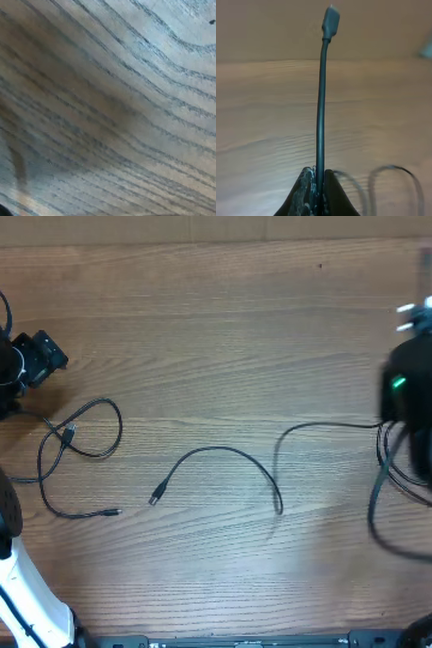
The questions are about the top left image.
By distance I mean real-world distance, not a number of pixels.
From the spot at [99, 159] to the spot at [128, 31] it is 6cm.
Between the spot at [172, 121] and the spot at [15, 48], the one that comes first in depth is the spot at [15, 48].
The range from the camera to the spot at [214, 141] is 17cm.
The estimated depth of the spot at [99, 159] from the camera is 16cm.
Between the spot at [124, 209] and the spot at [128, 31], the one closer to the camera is the spot at [128, 31].
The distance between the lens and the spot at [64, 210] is 17cm.
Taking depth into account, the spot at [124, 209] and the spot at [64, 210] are 3cm apart.
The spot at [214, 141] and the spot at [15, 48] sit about 10cm from each other.
